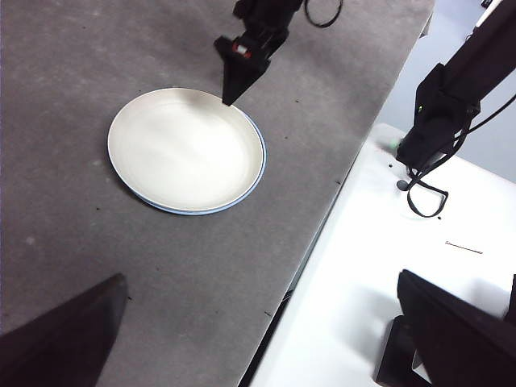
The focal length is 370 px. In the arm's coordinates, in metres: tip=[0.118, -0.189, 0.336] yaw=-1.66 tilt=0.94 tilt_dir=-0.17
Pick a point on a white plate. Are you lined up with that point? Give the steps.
White plate: pixel (187, 151)
Spot straight below the gripper: (232, 384)
Offset right in the image ≈ -0.078 m
Offset up in the image ≈ 0.291 m
Image right, in the arm's axes = (cos(yaw), sin(yaw)) = (cos(-1.66), sin(-1.66)) = (-0.089, -0.996)
Image up, in the arm's axes = (-sin(yaw), cos(yaw)) = (0.996, -0.089)
Move = offset right × image right + offset up × image up = -0.078 × (-0.089, -0.996) + 0.291 × (0.996, -0.089) = (0.297, 0.052) m
Target = tip + move = (0.118, -0.189) + (0.297, 0.052) = (0.415, -0.137) m
Distance to move = √(0.297² + 0.052²) = 0.302 m
Lined up (within 0.02 m)? 0.302 ≥ 0.02, so no
